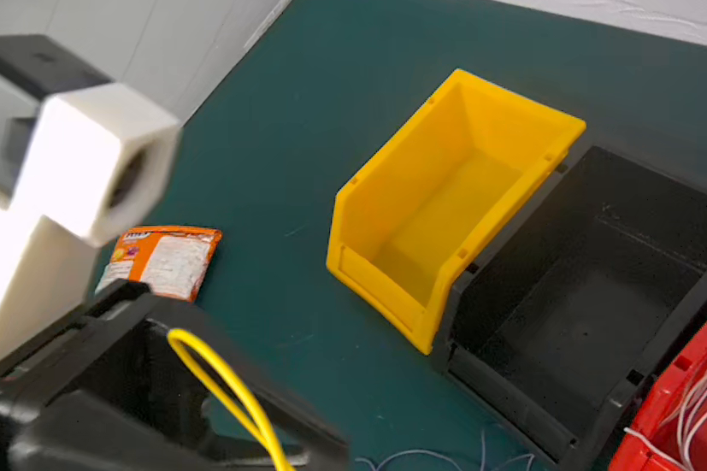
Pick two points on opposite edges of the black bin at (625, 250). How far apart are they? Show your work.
True size: about 18.3 cm
Edges: (494, 411), (677, 179)
Apparent size = sqrt((677 - 494)^2 + (411 - 179)^2) = 295 px
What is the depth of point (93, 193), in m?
0.143
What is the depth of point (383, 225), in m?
0.484
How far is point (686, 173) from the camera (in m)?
0.366
